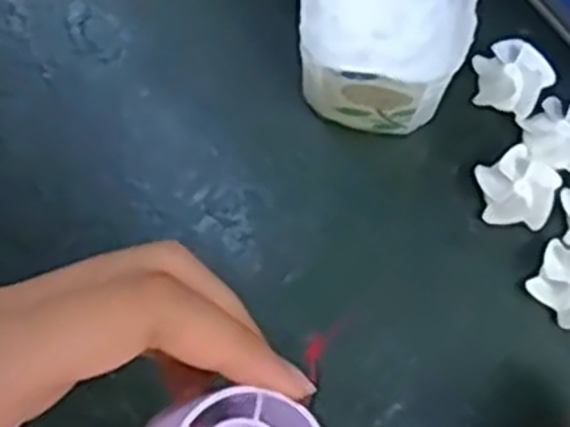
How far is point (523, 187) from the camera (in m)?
0.38
